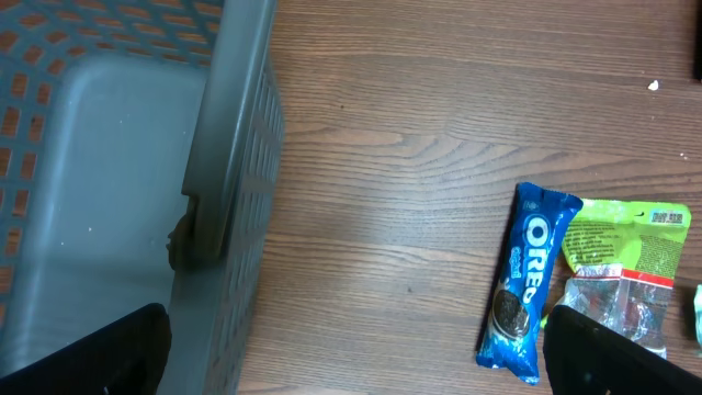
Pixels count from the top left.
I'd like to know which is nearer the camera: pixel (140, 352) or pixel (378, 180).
It's pixel (140, 352).

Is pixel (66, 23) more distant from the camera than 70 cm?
no

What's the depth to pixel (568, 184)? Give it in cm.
Its depth is about 39.7 cm.

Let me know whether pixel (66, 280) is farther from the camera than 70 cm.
no

